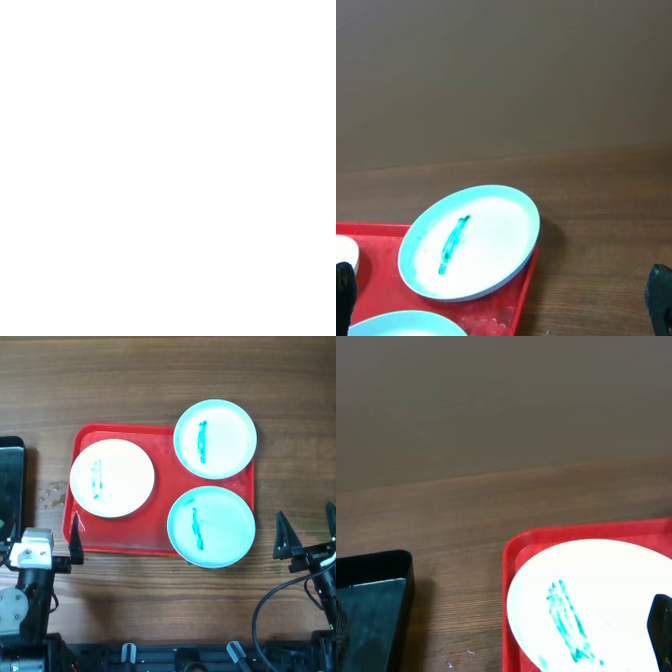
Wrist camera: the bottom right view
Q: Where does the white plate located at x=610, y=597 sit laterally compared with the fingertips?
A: Best guess: 11.2 cm to the right.
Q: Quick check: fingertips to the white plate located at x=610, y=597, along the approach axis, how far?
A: About 16.1 cm along the axis.
